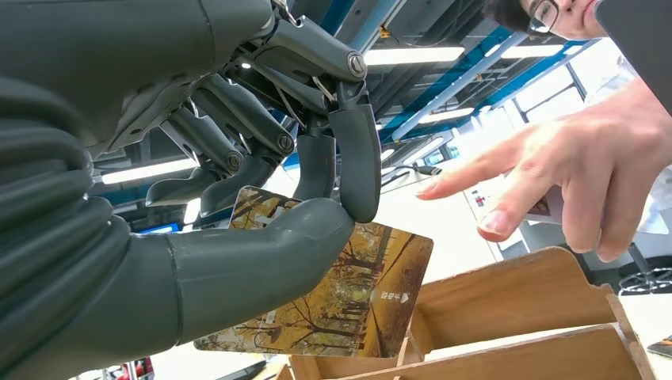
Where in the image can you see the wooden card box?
(522,313)

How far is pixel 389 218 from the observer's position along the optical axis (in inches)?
18.21
